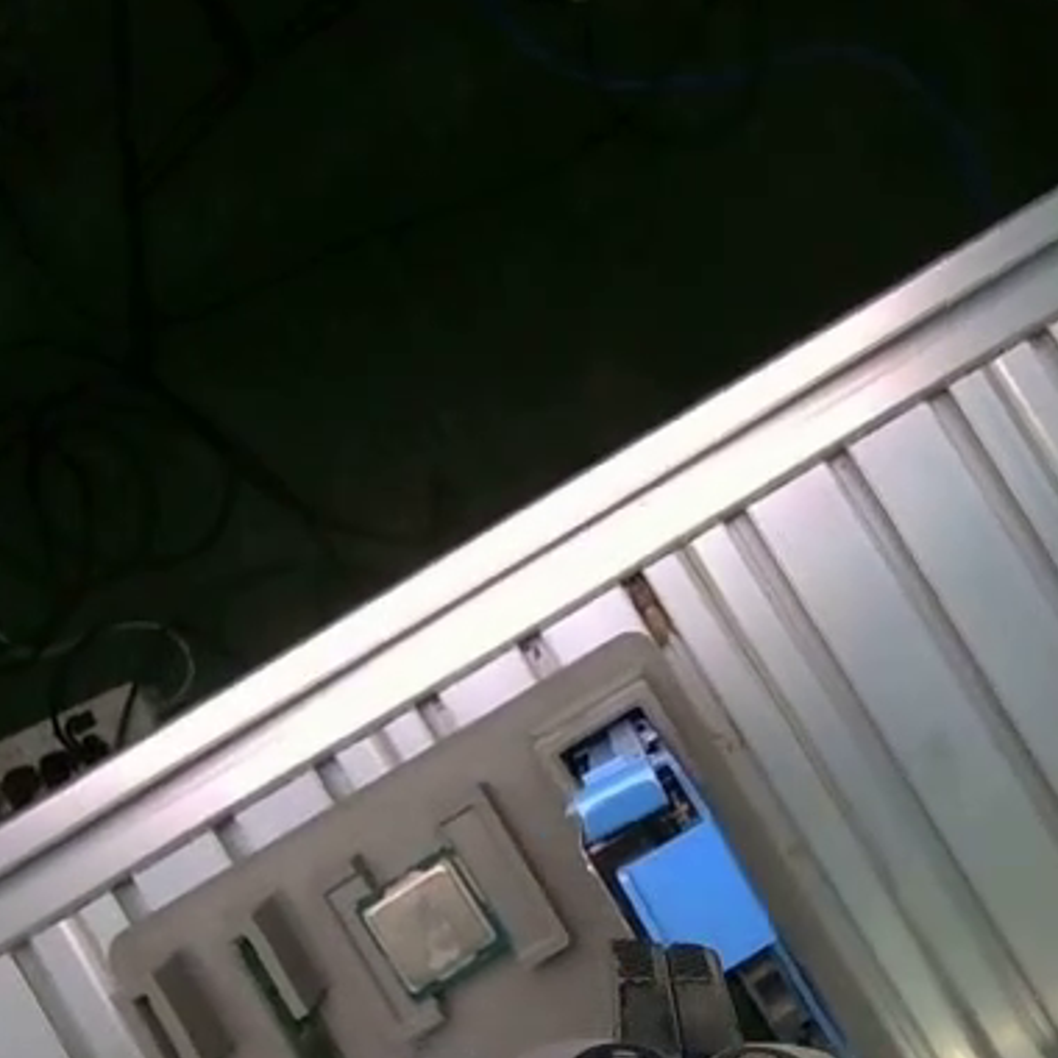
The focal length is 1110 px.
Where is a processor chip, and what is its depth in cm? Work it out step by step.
Location: (432, 928)
Edge pixels: (400, 881), (461, 972)
Apparent size = √((461 − 400)² + (972 − 881)²) = 110 px
Real size ≈ 3.4 cm
Depth = focal length × real size ÷ apparent size = 1110 × 3.4 ÷ 110 = 34.3 cm
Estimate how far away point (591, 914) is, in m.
0.354
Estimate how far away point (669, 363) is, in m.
1.203
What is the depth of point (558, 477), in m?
1.200
